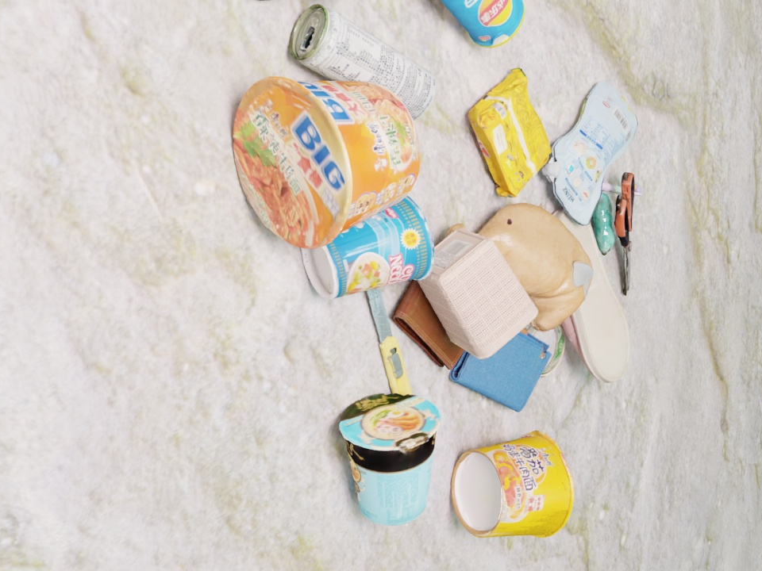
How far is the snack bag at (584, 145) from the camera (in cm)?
100.7
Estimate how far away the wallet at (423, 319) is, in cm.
87.5
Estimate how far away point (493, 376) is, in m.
0.941
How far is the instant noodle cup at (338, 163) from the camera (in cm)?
66.8
